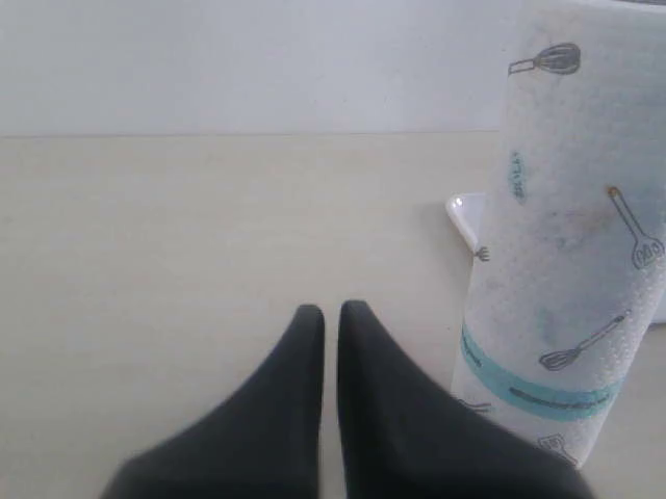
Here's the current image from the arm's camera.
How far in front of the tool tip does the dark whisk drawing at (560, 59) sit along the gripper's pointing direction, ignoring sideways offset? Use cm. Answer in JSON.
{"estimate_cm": 8.1}
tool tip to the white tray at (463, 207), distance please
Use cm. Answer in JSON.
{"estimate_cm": 41.1}
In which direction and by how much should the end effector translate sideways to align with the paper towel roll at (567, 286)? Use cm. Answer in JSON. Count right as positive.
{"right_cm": 9.3}
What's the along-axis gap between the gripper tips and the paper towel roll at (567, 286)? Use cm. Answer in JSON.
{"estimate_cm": 8.5}
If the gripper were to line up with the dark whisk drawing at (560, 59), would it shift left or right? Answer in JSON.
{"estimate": "right"}
